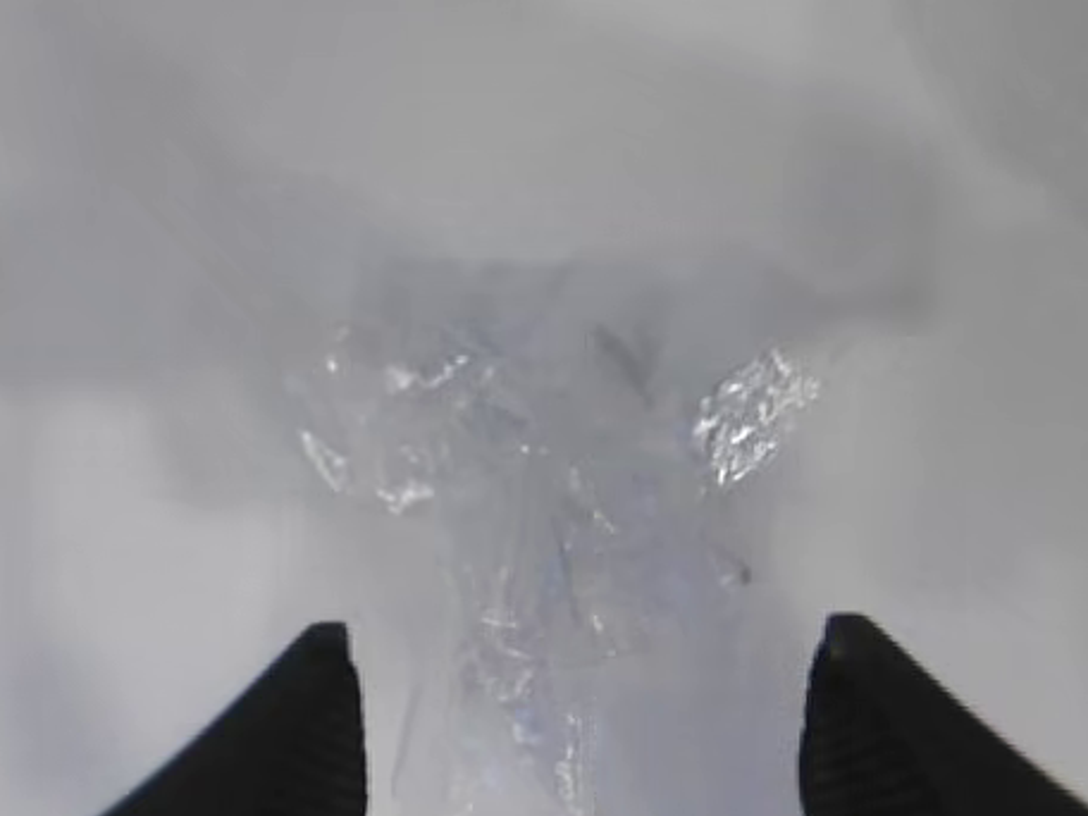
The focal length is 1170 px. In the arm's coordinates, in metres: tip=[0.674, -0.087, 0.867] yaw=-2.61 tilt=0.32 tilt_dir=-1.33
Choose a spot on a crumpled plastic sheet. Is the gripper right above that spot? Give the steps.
Crumpled plastic sheet: pixel (528, 597)
Spot straight below the gripper: (531, 509)
Offset right in the picture ≈ -0.001 m
Offset up in the picture ≈ -0.015 m
Picture right, in the arm's axes = (cos(yaw), sin(yaw)) = (cos(-2.61), sin(-2.61)) = (-0.862, -0.507)
Picture up, in the arm's axes = (-sin(yaw), cos(yaw)) = (0.507, -0.862)
Move = offset right × picture right + offset up × picture up = -0.001 × (-0.862, -0.507) + (-0.015) × (0.507, -0.862) = (-0.007, 0.013) m
New position = tip + move = (0.674, -0.087) + (-0.007, 0.013) = (0.667, -0.074) m
Distance to move = √((-0.007)² + 0.013²) = 0.015 m
Lined up (within 0.02 m)? 0.015 < 0.02, so yes
